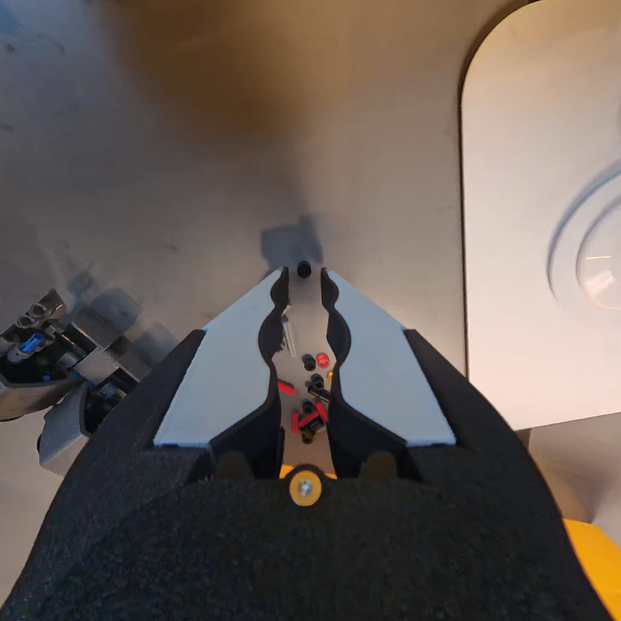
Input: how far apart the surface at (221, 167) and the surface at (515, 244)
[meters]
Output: 0.154
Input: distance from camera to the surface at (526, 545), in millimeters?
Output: 50
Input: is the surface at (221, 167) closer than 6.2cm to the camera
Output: no
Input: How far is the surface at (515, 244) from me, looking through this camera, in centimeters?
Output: 15.0
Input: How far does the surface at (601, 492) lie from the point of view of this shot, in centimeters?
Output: 23.2
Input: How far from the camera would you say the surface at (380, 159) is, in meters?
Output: 0.137
